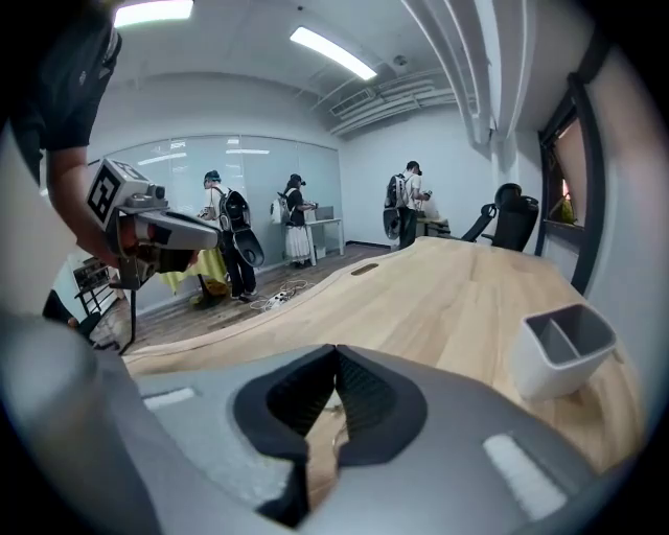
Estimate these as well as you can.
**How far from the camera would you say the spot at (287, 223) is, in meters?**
2.508 m from the camera.

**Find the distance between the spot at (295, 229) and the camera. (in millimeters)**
I'd say 2566 mm.

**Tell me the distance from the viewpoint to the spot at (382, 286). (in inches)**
It's about 14.8 in away.

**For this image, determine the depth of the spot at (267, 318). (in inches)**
Maybe 11.4 in.

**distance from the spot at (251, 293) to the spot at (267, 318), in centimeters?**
About 187.4 cm apart.

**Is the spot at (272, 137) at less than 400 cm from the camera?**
yes

